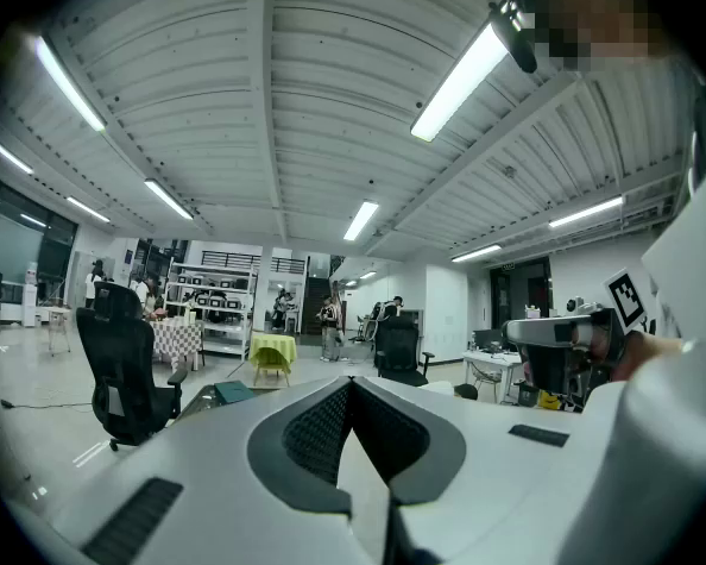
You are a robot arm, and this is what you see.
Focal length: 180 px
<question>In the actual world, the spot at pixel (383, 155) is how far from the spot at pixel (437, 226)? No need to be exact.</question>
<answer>2.0 meters.</answer>
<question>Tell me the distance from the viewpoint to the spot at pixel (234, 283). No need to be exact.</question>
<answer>3.4 meters.</answer>
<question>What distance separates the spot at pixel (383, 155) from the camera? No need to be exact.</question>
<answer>1.8 meters.</answer>
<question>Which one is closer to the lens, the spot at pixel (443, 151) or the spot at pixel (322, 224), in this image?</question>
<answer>The spot at pixel (443, 151).</answer>
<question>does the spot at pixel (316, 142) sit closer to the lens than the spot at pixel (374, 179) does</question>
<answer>Yes.</answer>
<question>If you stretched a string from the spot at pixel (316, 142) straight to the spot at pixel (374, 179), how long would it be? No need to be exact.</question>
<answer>0.9 meters.</answer>
